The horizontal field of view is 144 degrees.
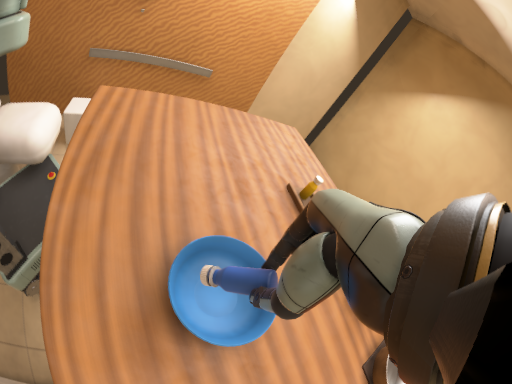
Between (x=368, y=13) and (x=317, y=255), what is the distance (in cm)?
246.6

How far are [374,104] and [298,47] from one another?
1208 millimetres

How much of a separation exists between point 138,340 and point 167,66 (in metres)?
1.622

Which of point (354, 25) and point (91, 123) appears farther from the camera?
point (354, 25)

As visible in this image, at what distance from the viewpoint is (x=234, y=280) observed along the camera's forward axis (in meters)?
0.166

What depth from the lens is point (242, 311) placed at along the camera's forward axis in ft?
0.849

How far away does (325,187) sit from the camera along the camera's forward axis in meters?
0.650

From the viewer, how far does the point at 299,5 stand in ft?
3.596

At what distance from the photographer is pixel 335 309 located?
349 millimetres

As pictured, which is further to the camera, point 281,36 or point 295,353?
point 281,36

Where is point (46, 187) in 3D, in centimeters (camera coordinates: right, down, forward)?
(-96.2, -2.1, 57.7)

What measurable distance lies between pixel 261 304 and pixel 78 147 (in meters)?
0.418

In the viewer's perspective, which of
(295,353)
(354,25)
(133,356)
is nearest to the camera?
(133,356)

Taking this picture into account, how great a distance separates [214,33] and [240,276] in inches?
63.11

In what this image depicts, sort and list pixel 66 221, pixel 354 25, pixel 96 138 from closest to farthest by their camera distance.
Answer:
pixel 66 221 → pixel 96 138 → pixel 354 25

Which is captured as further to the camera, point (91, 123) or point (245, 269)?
point (91, 123)

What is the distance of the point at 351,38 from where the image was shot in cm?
152.1

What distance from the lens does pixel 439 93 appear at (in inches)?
52.99

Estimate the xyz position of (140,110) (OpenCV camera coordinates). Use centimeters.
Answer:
(-29.9, -21.1, 44.0)

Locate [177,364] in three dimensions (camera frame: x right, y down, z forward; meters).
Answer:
(-0.098, 0.216, 0.176)

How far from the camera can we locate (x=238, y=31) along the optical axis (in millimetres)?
1191

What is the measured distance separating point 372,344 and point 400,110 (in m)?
2.368

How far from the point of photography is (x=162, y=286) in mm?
238
